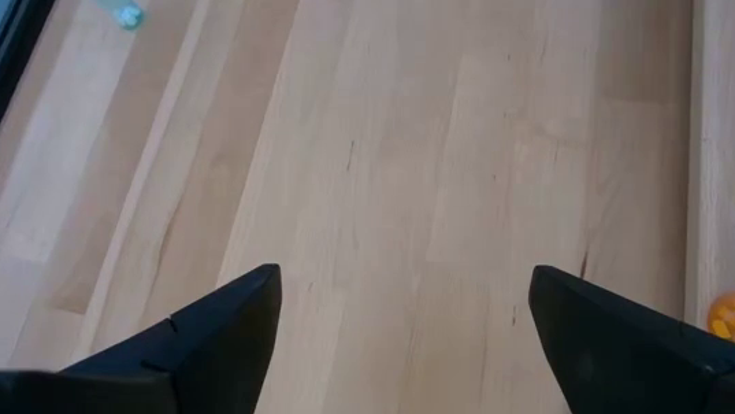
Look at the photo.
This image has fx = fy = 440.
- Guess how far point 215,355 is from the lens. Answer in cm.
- About 7.5 centimeters
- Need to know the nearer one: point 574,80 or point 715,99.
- Point 715,99
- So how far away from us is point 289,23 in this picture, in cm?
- About 36.8 centimeters
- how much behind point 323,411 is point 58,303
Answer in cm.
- About 4.7 centimeters
